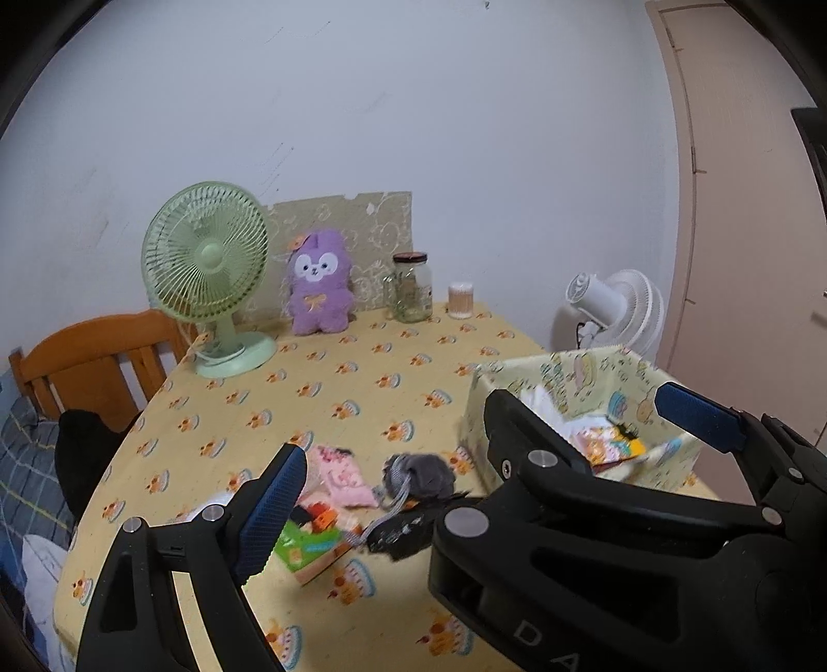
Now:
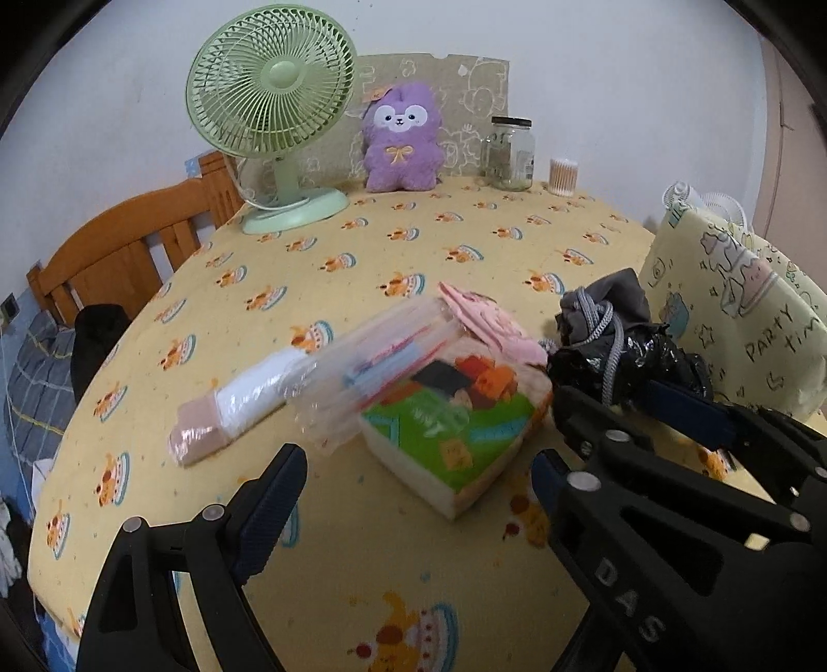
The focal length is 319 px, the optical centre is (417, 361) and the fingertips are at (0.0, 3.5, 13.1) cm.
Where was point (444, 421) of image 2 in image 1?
[295, 539]
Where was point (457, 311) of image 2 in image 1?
[319, 470]
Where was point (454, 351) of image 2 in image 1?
[309, 499]
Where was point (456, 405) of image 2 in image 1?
[303, 530]
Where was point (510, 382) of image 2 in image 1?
[333, 520]
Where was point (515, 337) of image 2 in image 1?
[348, 487]
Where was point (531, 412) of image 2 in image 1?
[340, 537]
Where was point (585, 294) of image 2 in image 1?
[396, 465]
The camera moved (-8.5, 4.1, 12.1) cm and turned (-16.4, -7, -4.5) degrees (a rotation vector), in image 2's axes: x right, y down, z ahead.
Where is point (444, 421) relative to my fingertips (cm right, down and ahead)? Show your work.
Same point in image 1: (295, 539)
Lens distortion: too large to triangulate
Depth ≈ 12.2 cm
Right of the camera = (x − centre x) × depth / focal length = (444 − 417) × 12.2 / 319 = 1.0 cm
Down from the camera = (y − centre y) × depth / focal length = (421 − 361) × 12.2 / 319 = 2.3 cm
Offset = (right, down, depth) − fingertips = (1.0, 2.3, 12.2) − (0.0, 3.5, 13.1) = (1.0, -1.2, -0.9) cm
Between the fingers? maybe
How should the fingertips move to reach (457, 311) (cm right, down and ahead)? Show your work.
Same point in image 1: (319, 470)
Lens distortion: too large to triangulate
Depth ≈ 18.7 cm
Right of the camera = (x − centre x) × depth / focal length = (457 − 417) × 18.7 / 319 = 2.3 cm
Down from the camera = (y − centre y) × depth / focal length = (311 − 361) × 18.7 / 319 = -2.9 cm
Offset = (right, down, depth) − fingertips = (2.3, -2.9, 18.7) − (0.0, 3.5, 13.1) = (2.3, -6.4, 5.6) cm
Between the fingers? no
